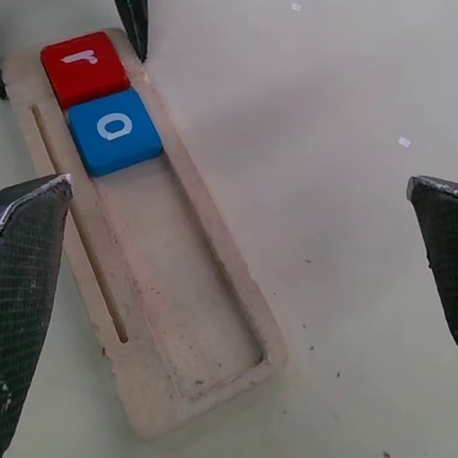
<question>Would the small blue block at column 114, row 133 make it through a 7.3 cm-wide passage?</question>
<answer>Yes.</answer>
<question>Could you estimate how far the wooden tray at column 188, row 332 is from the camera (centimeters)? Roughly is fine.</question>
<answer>The camera is 17 cm from the wooden tray at column 188, row 332.</answer>
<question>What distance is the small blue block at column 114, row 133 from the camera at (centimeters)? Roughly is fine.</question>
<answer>The depth is 20 cm.</answer>
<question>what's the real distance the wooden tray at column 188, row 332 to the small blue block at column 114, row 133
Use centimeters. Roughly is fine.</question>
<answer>I'd say 8 cm.</answer>
